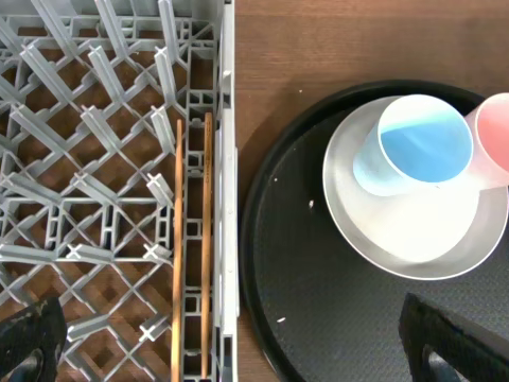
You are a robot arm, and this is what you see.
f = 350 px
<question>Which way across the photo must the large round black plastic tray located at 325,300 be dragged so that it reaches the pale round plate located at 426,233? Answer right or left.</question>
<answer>right</answer>
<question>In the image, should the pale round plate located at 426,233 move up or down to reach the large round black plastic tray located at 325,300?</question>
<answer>down</answer>
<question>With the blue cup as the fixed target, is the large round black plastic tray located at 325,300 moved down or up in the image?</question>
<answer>up</answer>
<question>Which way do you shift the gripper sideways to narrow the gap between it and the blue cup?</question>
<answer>right</answer>
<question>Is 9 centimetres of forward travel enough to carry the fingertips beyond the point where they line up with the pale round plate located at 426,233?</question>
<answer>no</answer>
